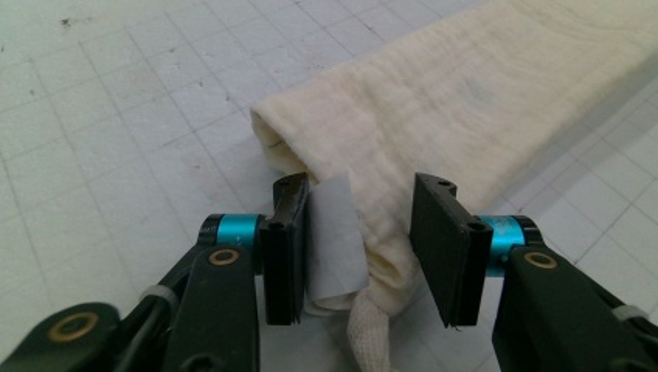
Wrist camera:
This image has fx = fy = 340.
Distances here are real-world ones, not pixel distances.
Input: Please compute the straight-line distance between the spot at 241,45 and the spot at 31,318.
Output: 0.126m.
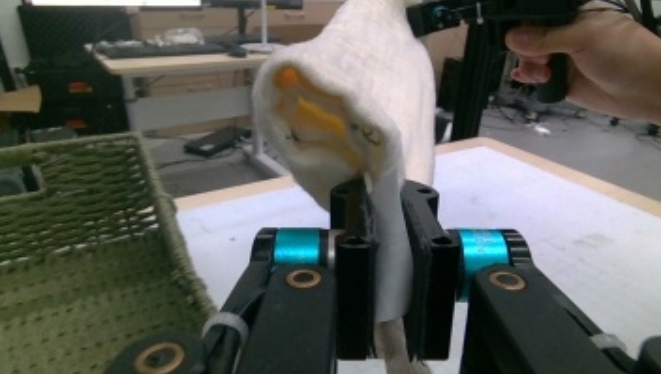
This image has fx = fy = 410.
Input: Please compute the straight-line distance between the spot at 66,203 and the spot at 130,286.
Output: 0.108m.
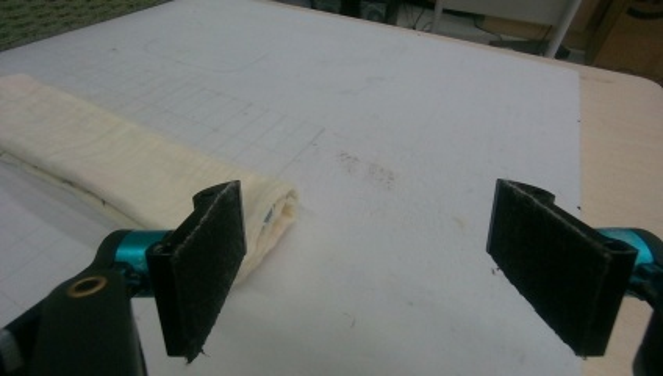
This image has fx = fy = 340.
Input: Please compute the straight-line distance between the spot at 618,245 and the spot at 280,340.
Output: 0.141m.
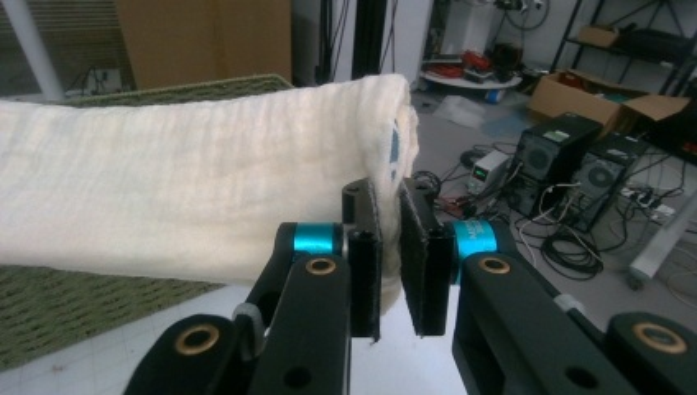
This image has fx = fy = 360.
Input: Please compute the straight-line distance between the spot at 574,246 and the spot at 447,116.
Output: 1.275m.
